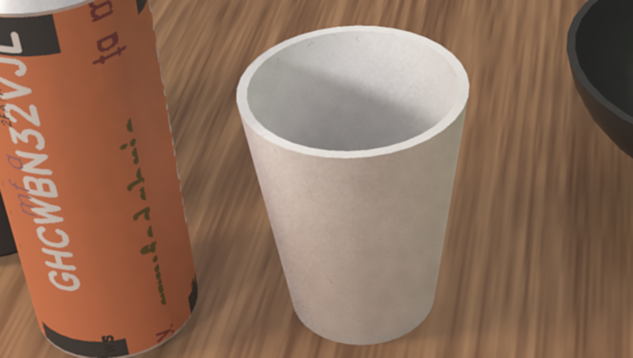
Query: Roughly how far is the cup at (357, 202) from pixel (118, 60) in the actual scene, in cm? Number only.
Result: 7.6
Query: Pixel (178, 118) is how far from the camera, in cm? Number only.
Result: 49.5
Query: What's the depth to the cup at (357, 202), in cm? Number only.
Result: 34.5
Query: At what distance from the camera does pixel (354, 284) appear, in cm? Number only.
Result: 37.1
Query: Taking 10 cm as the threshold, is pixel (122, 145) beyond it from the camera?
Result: Yes
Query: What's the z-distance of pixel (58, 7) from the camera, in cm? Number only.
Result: 31.1
